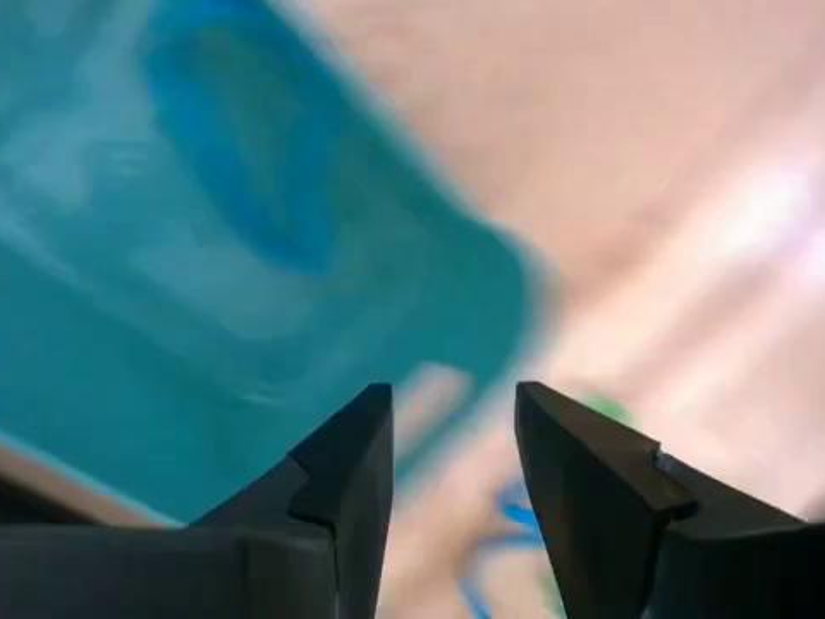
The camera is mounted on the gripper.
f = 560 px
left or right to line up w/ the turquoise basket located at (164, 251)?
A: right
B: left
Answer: B: left
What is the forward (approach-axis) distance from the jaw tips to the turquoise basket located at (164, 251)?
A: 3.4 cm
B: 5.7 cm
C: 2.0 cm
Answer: B: 5.7 cm
